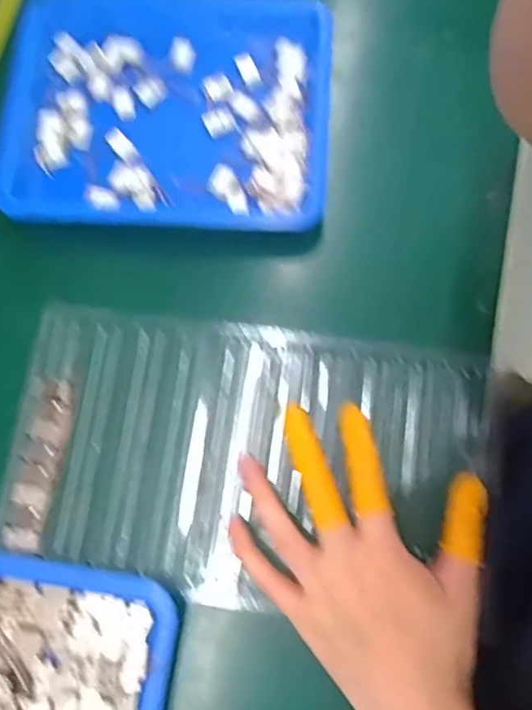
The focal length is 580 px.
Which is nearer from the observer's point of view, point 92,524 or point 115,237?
point 92,524

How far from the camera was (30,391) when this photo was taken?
0.367 meters

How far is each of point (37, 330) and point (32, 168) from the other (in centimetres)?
11.4

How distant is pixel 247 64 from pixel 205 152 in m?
0.074

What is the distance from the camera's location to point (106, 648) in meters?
0.323

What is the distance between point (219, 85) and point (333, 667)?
380 mm

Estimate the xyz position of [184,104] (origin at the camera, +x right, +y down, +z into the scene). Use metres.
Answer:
(-0.058, -0.176, 0.421)

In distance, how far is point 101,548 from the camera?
0.337m

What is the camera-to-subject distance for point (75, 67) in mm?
430

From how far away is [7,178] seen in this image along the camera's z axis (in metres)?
0.391

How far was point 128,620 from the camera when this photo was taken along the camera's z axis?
1.072 feet

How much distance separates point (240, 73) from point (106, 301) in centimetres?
19.0

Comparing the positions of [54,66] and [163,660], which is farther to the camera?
[54,66]

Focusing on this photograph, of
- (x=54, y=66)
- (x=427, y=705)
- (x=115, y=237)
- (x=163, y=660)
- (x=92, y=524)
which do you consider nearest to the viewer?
(x=427, y=705)

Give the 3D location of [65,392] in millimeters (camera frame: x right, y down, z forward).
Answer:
(-125, 23, 362)

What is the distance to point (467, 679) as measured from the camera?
27.9 cm

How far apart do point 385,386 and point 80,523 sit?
203mm

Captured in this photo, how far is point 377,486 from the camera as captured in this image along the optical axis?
0.310 meters

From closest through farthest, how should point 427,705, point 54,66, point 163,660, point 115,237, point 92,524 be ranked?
point 427,705 → point 163,660 → point 92,524 → point 115,237 → point 54,66

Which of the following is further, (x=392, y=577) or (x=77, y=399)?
(x=77, y=399)

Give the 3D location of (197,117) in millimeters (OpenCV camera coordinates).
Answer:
(-48, -166, 418)

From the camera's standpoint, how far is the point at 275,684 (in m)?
0.330

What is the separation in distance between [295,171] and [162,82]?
0.119 meters
